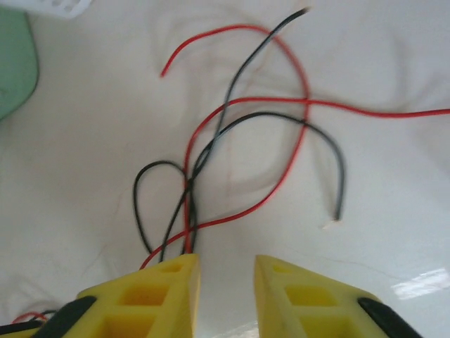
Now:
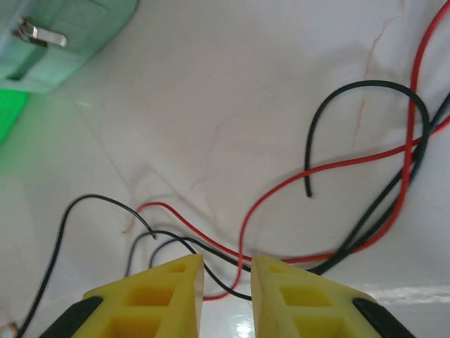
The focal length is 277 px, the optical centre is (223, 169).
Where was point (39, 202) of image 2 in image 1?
out of view
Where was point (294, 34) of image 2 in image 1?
[175, 120]
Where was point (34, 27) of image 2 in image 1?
out of view
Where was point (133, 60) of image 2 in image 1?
[33, 135]
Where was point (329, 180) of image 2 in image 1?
[214, 234]
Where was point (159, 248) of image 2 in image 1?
hidden
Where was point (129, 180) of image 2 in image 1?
[33, 254]
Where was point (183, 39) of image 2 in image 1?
[82, 119]
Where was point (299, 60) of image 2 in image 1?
[181, 139]
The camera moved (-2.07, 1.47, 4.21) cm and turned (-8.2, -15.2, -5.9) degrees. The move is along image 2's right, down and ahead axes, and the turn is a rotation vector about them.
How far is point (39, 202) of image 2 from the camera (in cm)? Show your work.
Match in image 1: out of view, so can't triangulate
Depth ≈ 43.5 cm
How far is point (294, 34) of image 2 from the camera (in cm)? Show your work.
Match in image 1: (175, 120)
Lens distortion: small
Corrected for the turn = (175, 120) rotated by (8.2, 15.2, 5.9) degrees = (256, 77)
Disparity in y = 77 - 34 = 43 px
Pixels from centre = 77 - 169 = -92 px
Depth = (focal length × move down - pixels from centre × move ahead) / disparity = (277 × 1.47 - (-92) × 4.21) / 43 = (407.19 - (-387.32)) / 43 = 794.51 / 43 = 18.5 cm
